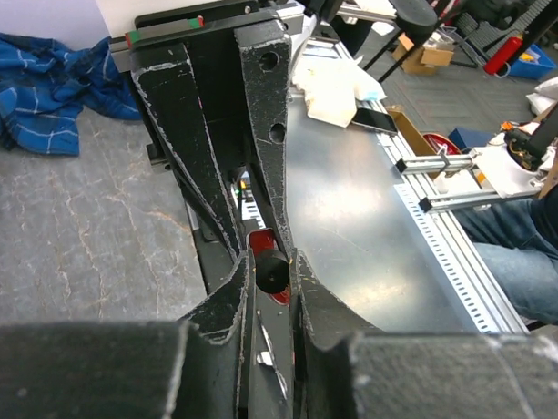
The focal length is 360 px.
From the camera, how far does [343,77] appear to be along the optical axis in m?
0.881

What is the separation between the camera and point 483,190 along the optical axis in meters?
0.885

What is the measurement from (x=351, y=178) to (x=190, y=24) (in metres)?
0.667

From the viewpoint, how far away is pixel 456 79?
10.793ft

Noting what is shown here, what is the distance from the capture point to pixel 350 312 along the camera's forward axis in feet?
0.281

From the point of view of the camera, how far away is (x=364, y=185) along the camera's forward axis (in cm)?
77.7

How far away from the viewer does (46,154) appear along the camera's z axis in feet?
1.850

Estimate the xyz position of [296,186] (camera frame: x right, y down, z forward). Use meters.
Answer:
(0.034, -0.046, 0.708)

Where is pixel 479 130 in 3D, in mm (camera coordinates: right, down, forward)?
(1622, -639, 2868)

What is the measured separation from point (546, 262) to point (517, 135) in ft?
1.051

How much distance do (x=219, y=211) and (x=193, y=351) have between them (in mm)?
129

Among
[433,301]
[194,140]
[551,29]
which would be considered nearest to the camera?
[194,140]

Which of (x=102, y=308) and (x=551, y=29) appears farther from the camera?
(x=551, y=29)

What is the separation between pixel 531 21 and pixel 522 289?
12.419 feet

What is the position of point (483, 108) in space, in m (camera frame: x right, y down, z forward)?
(1.812, -0.891, 3.132)

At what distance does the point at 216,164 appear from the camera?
0.163 meters

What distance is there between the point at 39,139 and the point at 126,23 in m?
0.530

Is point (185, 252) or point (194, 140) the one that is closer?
point (194, 140)

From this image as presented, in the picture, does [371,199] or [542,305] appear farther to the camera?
[542,305]

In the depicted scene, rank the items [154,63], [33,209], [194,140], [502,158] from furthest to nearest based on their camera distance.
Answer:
[502,158] > [33,209] > [194,140] > [154,63]

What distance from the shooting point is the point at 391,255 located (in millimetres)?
688

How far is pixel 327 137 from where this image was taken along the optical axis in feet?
2.719

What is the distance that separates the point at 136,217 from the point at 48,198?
128 millimetres
